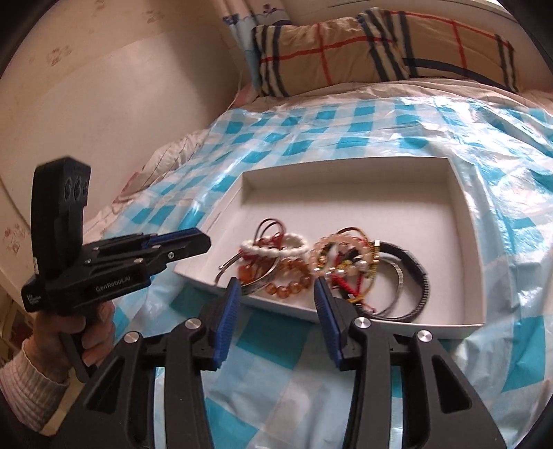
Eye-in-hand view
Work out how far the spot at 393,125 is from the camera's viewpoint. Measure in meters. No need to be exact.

0.35

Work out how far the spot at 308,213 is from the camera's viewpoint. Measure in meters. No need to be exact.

0.25

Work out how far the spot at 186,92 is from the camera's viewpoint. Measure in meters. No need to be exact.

0.80

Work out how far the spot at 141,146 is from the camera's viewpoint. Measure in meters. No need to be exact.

0.70

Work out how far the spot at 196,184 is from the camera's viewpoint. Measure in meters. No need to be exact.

0.43

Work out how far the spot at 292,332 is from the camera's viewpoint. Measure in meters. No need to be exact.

0.16

